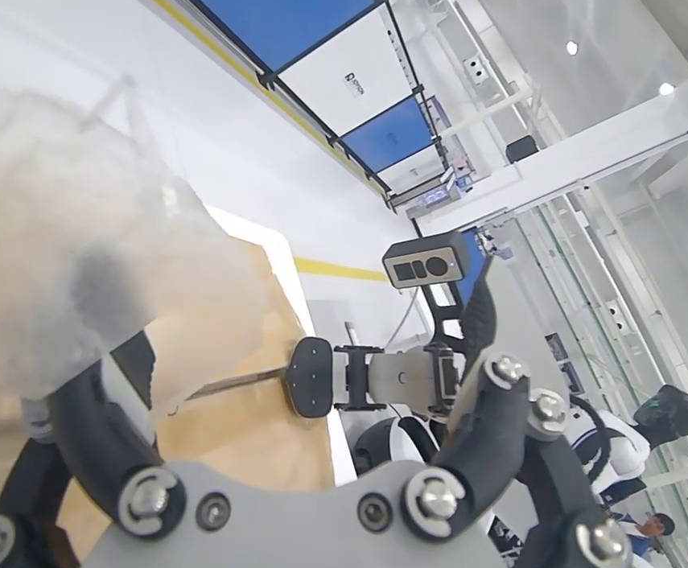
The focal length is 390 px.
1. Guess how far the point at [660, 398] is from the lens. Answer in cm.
about 171.6 cm
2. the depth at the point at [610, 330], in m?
about 8.317 m
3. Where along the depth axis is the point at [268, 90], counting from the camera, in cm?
about 308.5 cm
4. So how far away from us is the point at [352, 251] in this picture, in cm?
about 371.2 cm
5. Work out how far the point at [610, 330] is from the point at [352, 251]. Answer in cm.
about 707.2 cm
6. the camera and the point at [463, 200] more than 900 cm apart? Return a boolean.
false
